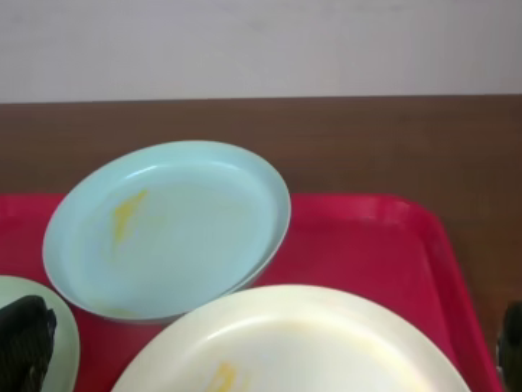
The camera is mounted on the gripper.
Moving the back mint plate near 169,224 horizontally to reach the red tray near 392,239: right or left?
Right
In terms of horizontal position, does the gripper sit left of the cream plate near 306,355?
Yes
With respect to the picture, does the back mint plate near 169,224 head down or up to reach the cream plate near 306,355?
Down
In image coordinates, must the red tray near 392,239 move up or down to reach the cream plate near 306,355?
Down
